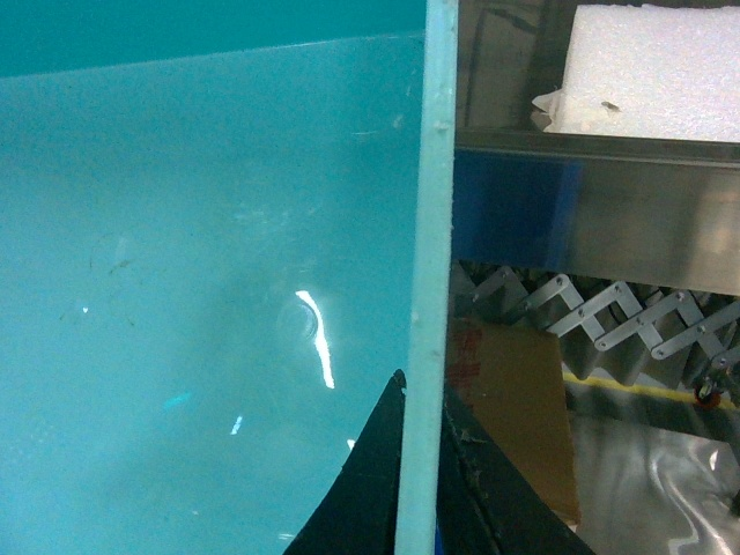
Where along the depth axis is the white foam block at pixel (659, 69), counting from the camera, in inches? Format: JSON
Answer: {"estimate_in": 12}
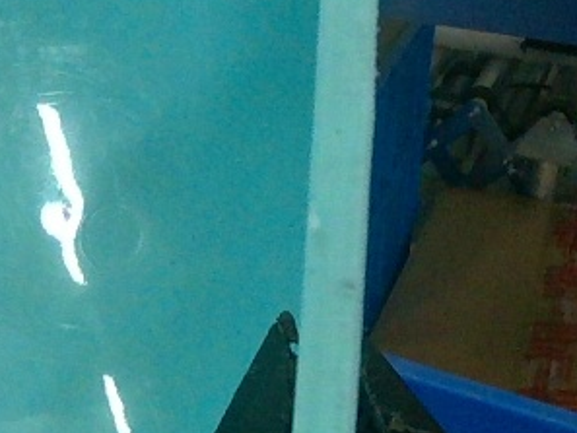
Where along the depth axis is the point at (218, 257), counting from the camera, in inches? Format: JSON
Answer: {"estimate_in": 6}
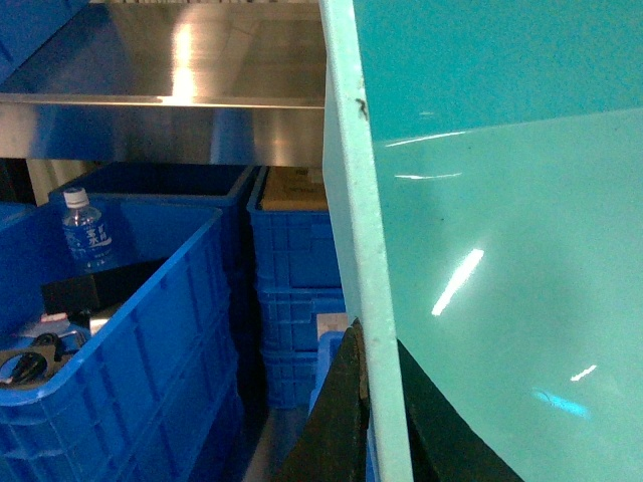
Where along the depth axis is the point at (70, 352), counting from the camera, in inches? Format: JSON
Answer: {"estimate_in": 23}
